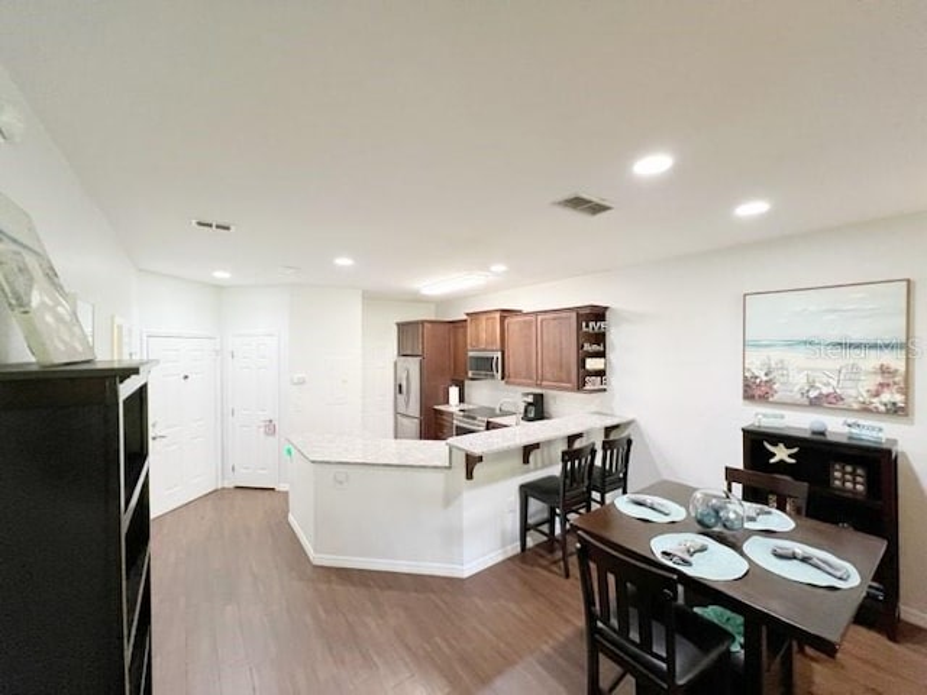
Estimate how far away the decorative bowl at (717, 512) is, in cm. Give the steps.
Edges: (689, 509), (744, 509)
True span ≈ 30.1 cm
Span in pixels = 744 - 689 = 55 px
Focal length ≈ 400 px
Distance = focal length * true span / span in pixels = 400 * 30.1 / 55 = 218.9 cm
